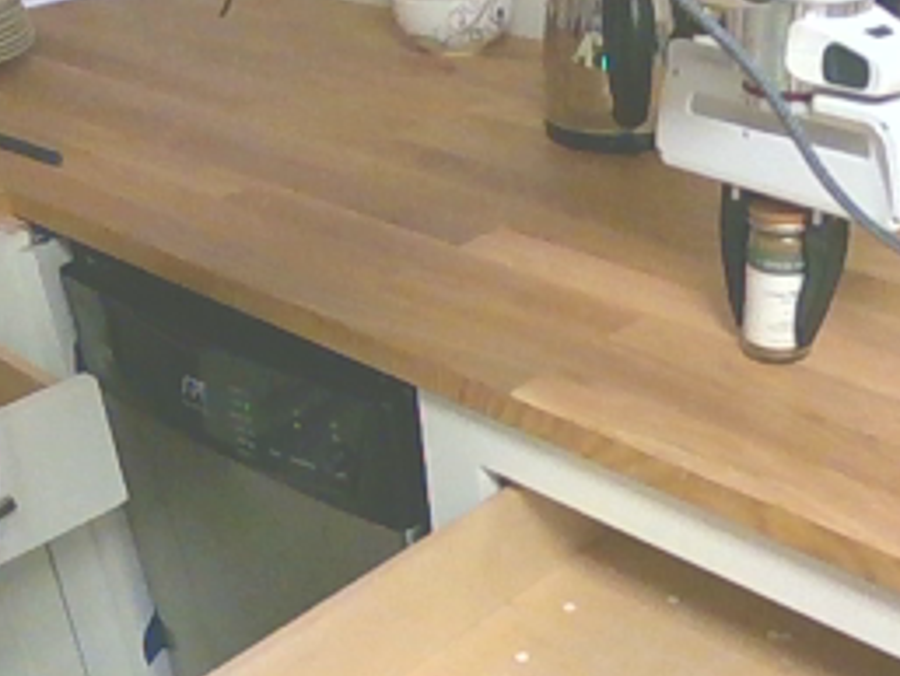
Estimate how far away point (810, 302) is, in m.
0.869
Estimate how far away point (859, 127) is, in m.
0.792
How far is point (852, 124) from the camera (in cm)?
79.5
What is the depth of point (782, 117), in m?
0.830
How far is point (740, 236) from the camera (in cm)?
89.3
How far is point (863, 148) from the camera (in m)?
0.795
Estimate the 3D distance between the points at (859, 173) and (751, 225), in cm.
10.1
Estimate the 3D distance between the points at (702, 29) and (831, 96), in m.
0.126
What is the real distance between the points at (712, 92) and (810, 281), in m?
0.135
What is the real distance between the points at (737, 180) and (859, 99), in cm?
11.8
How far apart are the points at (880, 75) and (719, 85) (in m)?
0.132
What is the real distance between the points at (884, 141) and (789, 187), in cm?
8.0
